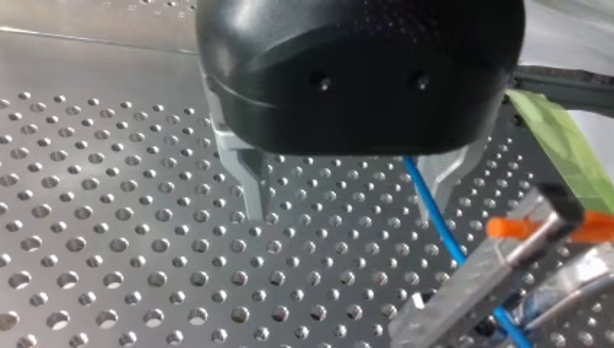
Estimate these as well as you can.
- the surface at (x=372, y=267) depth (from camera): 255 millimeters.
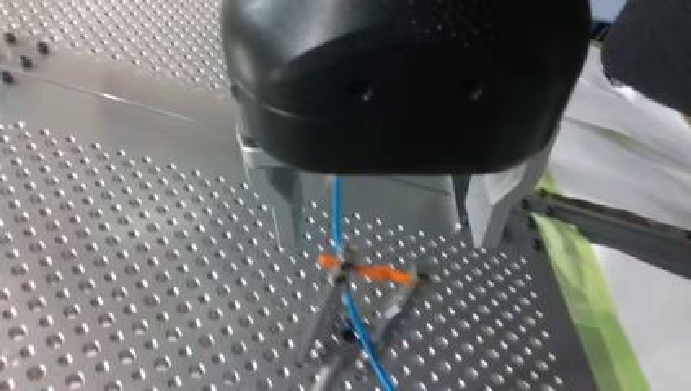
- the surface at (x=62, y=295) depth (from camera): 305 millimeters.
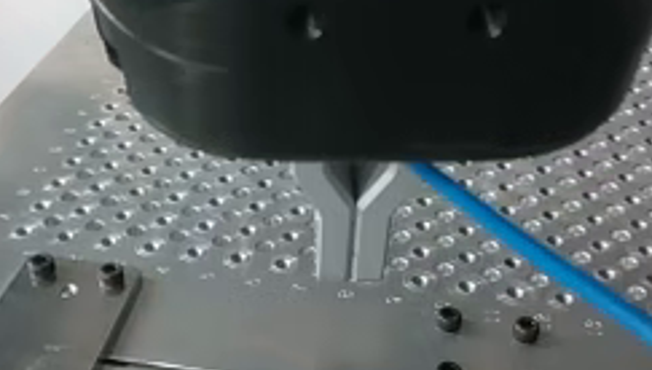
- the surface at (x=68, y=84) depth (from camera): 484 millimeters.
